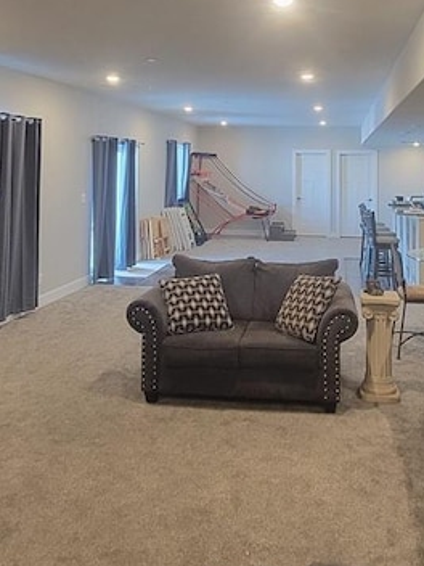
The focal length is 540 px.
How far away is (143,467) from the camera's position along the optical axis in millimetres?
3170

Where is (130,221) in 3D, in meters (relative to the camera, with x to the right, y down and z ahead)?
(-1.22, -1.04, 8.47)

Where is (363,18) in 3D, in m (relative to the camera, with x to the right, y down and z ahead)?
(0.95, -1.64, 3.03)

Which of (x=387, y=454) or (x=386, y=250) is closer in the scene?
(x=387, y=454)

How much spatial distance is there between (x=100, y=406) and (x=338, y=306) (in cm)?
166

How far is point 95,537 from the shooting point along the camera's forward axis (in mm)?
2657

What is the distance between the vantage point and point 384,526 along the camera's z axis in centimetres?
262

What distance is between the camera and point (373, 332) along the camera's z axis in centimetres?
380

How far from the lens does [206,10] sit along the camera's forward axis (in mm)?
2967

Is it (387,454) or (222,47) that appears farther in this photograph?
(222,47)

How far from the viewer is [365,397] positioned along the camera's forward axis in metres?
3.87

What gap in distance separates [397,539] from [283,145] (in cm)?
1016

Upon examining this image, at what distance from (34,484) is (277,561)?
4.15 ft

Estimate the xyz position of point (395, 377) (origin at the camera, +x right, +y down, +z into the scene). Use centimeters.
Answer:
(136, 62, 423)

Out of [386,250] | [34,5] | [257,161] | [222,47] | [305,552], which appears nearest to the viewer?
[305,552]

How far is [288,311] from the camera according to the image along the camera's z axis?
12.6ft

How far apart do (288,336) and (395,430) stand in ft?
2.71

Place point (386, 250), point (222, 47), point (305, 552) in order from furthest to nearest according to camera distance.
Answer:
1. point (386, 250)
2. point (222, 47)
3. point (305, 552)

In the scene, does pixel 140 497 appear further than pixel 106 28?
No

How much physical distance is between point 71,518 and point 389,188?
10133 millimetres

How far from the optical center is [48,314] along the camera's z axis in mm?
6053

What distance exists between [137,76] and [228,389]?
339cm

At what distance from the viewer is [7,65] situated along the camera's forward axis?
5011 millimetres
